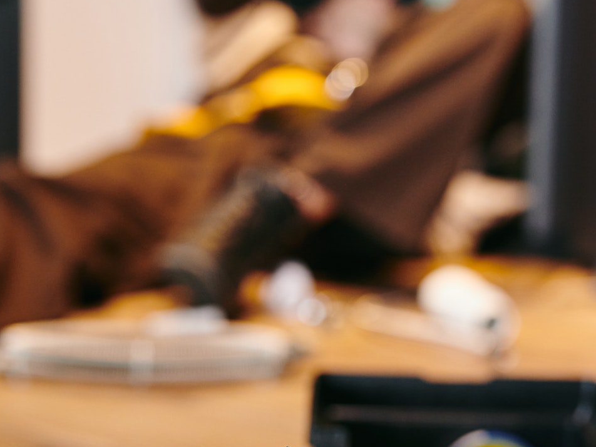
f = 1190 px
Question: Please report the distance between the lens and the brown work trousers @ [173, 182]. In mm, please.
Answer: It's 1951 mm away.

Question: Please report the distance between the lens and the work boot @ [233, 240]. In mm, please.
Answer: It's 1720 mm away.

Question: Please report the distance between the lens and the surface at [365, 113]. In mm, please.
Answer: It's 1910 mm away.

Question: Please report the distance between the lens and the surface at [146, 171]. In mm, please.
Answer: It's 1934 mm away.

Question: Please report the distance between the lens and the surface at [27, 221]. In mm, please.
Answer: It's 1706 mm away.

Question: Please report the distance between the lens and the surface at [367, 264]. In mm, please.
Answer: It's 2207 mm away.

